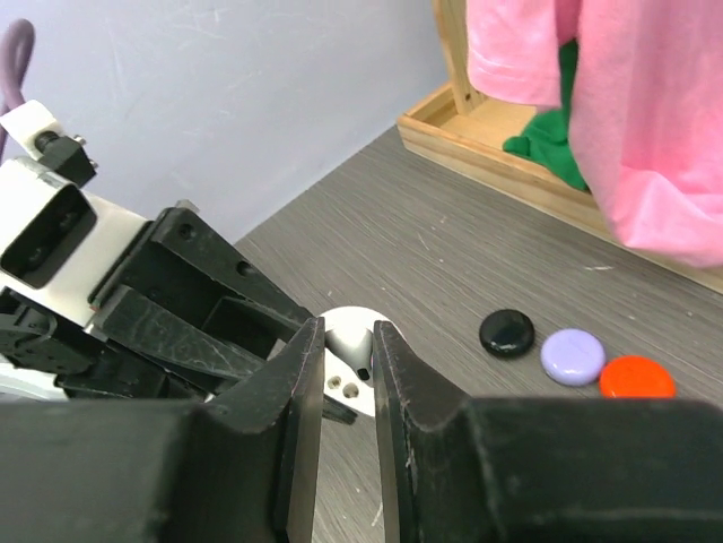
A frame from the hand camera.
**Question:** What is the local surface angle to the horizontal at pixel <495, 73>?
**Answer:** 78°

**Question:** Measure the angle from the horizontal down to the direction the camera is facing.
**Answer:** 43°

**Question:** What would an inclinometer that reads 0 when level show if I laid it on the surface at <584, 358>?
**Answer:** 5°

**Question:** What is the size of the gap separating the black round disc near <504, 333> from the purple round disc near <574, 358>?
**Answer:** 1.3 cm

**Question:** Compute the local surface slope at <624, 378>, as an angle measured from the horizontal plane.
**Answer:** 3°

